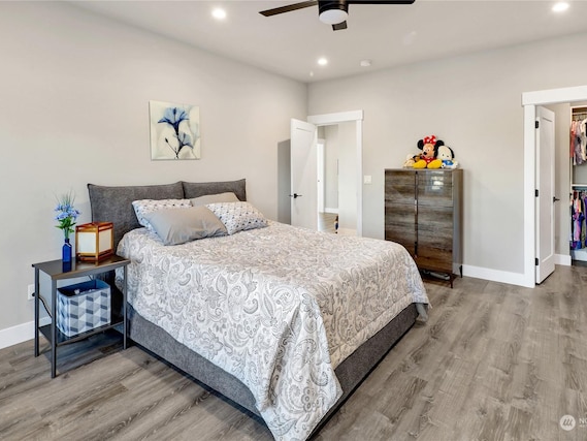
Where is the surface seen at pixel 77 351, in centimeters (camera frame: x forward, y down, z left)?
(274, 98, 161)

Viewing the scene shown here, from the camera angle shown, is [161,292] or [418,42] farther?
[418,42]

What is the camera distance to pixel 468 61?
4.18m

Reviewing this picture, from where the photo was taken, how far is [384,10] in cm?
304

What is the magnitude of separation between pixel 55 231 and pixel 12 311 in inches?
26.5

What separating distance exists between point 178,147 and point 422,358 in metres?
3.08

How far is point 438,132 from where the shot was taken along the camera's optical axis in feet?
14.7

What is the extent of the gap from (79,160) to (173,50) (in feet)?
5.00

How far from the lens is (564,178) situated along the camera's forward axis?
15.4 feet

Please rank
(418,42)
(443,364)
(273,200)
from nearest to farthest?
1. (443,364)
2. (418,42)
3. (273,200)

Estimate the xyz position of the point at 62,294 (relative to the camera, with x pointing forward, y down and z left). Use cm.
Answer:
(263, 53, 165)

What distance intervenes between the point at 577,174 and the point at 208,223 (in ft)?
16.4

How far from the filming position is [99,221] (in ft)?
10.3

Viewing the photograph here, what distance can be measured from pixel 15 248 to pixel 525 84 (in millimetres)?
5084

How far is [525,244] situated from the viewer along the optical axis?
397 centimetres

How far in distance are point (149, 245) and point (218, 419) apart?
4.71 feet

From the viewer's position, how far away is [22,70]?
2.79 meters

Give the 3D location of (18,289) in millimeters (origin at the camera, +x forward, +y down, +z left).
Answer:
(2890, 543, 2159)

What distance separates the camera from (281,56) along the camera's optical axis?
14.0 ft

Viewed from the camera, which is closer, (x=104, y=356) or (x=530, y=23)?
(x=104, y=356)

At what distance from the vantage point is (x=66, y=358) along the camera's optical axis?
2.63 metres

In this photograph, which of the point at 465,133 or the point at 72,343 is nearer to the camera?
the point at 72,343

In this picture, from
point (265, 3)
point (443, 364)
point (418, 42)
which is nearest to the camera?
point (443, 364)
